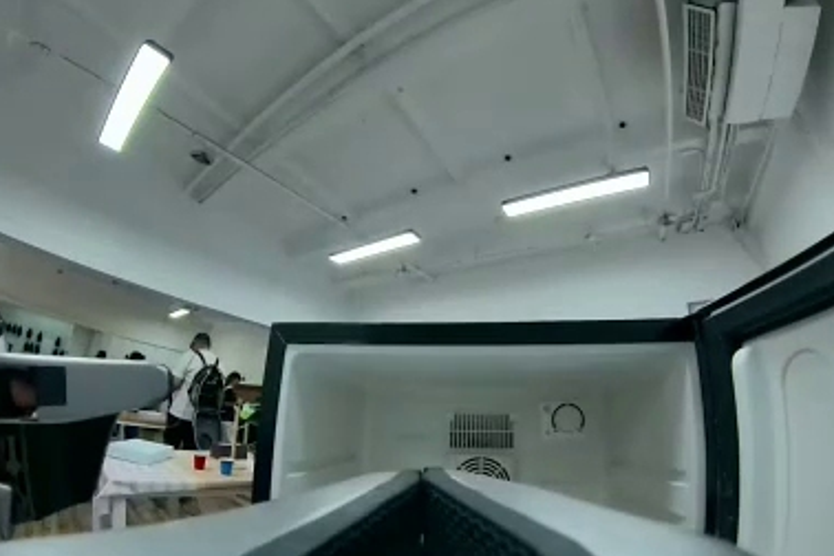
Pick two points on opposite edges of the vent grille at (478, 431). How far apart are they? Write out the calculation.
Physical size ≈ 8.5 cm
Endpoints: (451, 431), (512, 431)
Apparent size = 512 - 451 = 61 px
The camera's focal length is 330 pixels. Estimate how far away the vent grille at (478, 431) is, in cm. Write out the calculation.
Depth = focal length * physical size / apparent size = 330 * 8.5 / 61 = 46.0 cm
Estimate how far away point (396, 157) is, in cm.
312.9
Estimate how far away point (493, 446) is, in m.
0.43
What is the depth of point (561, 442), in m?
0.41
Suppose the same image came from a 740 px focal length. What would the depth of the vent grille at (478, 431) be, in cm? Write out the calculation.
Depth = focal length * physical size / apparent size = 740 * 8.5 / 61 = 103.1 cm
